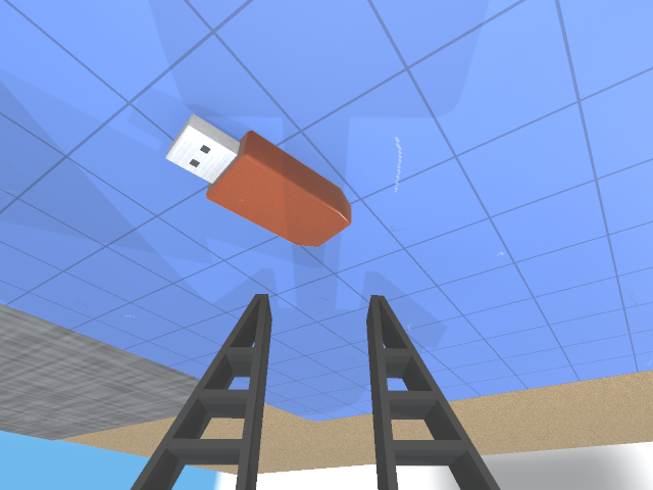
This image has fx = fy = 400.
- How much further from the camera does point (586, 392) appear to be than the plug at (262, 183), in inches?
- It's 90.1 inches farther away.
- Depth reading at point (237, 409), in inches?
- 4.2 inches or so.
- Tell me how far it is between point (172, 107) and the plug at (262, 183). Answer in inches.
- It comes to 1.0 inches.
- Quick one: depth of point (82, 336), in inches?
- 7.3 inches from the camera.
- How far from the camera would you say point (551, 319) is, in inches?
- Close to 6.3 inches.
- Estimate the true distance between point (431, 359) and point (237, 409). Answer in inches.
- They're about 4.7 inches apart.
